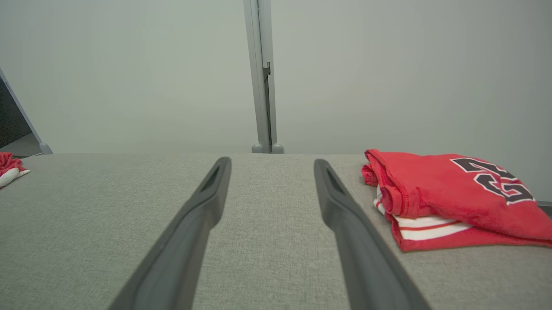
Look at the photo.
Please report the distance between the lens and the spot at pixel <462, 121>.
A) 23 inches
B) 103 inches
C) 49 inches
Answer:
A
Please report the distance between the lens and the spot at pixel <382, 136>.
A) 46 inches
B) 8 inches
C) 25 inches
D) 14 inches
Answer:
C
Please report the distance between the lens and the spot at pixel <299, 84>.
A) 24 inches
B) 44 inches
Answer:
A
